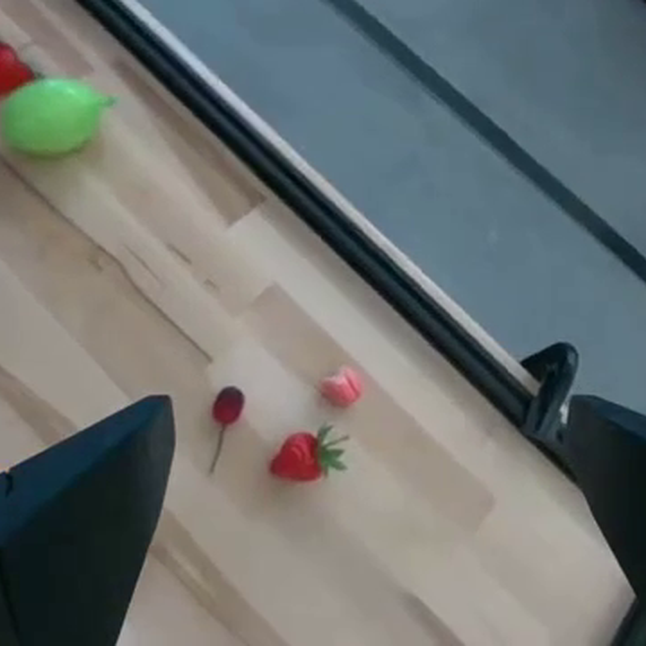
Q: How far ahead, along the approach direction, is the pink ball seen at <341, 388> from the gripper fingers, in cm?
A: ~25.7 cm
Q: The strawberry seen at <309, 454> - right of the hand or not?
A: no
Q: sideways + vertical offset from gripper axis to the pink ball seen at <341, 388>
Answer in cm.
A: left: 0.6 cm / down: 12.4 cm
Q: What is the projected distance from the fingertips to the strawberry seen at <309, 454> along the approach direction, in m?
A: ~0.219 m
